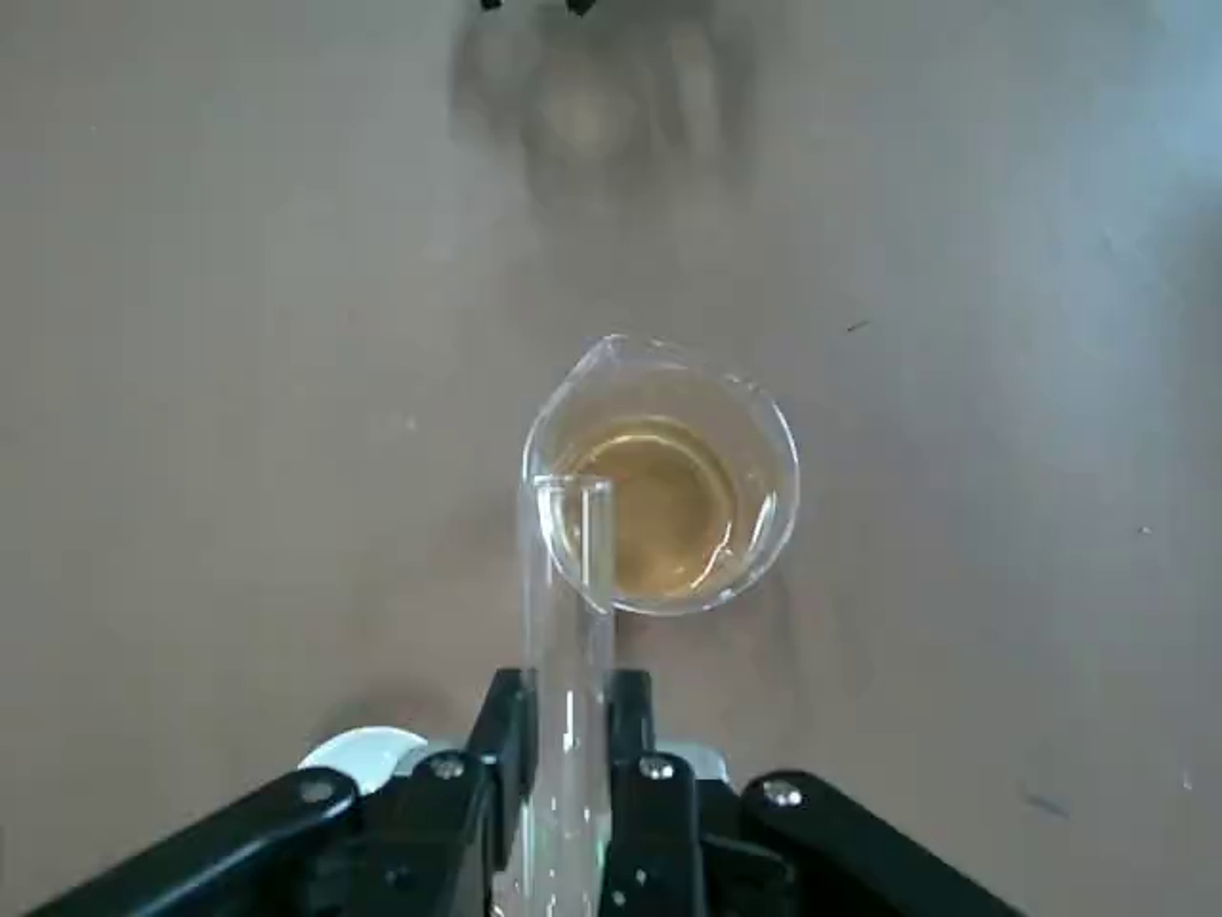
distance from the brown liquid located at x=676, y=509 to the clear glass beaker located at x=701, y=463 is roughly two centimetres
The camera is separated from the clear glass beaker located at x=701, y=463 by twenty-eight centimetres.
